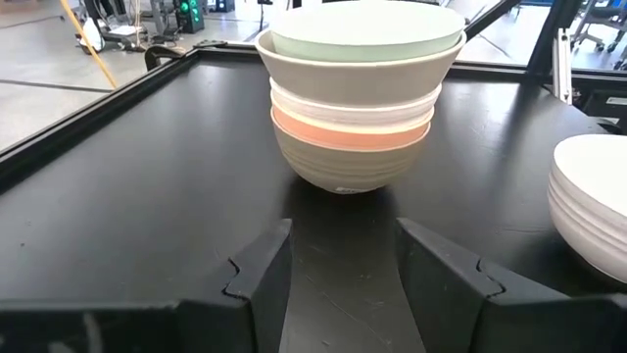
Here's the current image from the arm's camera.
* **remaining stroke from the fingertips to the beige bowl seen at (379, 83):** 0.123 m
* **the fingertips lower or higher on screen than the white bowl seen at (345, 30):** lower
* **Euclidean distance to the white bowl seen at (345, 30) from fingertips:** 0.247 m
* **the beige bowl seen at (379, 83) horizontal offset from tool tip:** 0.032 m to the right
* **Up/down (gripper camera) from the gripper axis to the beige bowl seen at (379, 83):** up
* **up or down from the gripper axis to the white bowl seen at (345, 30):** up
